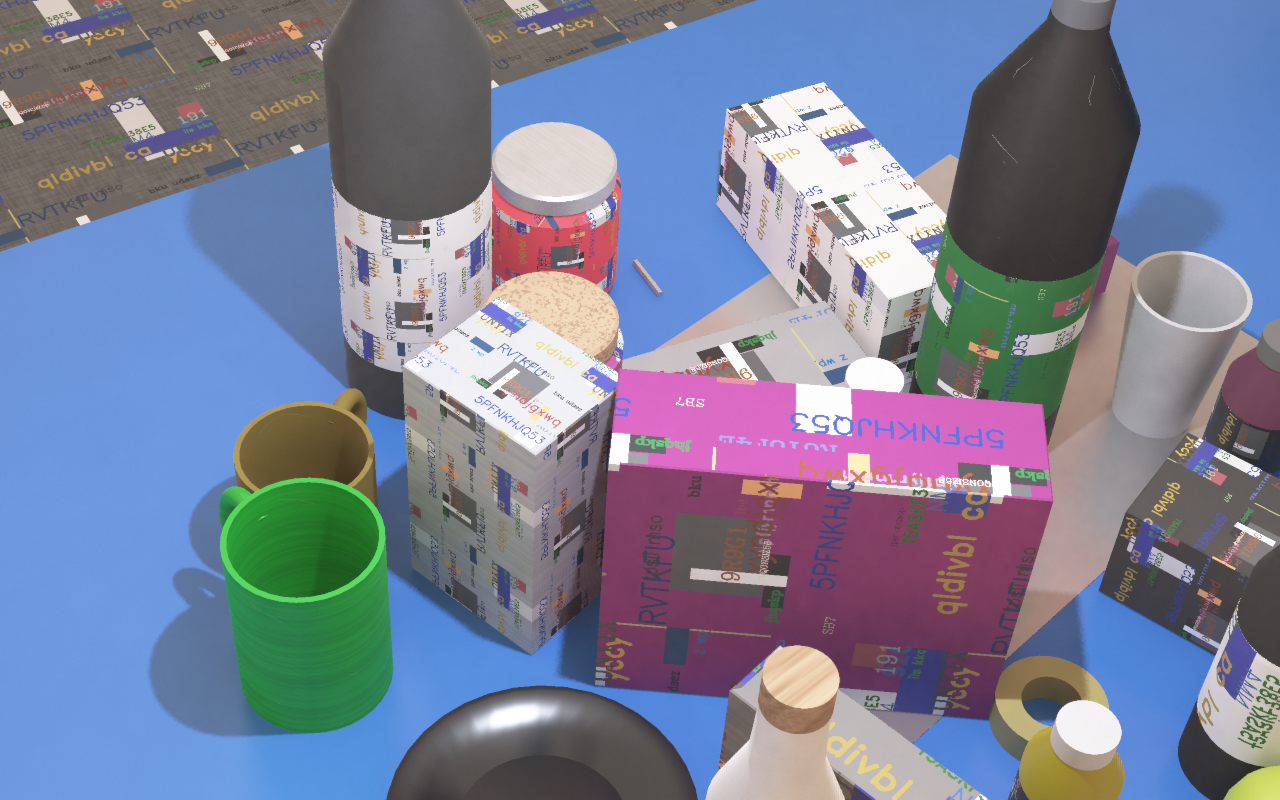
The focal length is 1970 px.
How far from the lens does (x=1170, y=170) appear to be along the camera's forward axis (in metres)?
1.370

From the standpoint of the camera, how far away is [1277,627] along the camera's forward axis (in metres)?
0.912

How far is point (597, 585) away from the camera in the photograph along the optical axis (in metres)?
1.070

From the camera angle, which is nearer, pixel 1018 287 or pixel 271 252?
pixel 1018 287

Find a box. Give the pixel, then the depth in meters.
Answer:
(509, 471), 0.960 meters

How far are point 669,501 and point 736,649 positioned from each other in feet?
0.382

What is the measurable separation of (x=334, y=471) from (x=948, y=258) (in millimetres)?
359

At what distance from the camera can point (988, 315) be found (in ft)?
3.510

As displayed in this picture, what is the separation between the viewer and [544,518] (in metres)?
0.978

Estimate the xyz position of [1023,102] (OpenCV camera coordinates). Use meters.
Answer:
(0.193, -0.150, 0.989)

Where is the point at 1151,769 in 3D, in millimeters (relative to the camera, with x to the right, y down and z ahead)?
(265, 191, 1019)

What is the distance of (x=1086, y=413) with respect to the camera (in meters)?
1.198

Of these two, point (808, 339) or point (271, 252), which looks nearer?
point (808, 339)

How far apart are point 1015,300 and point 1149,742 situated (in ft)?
0.798

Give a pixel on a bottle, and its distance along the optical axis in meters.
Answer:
(1030, 215), 1.015 meters

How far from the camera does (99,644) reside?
1039mm

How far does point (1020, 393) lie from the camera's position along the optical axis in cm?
110.7

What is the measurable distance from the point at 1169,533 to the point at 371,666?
0.423 meters
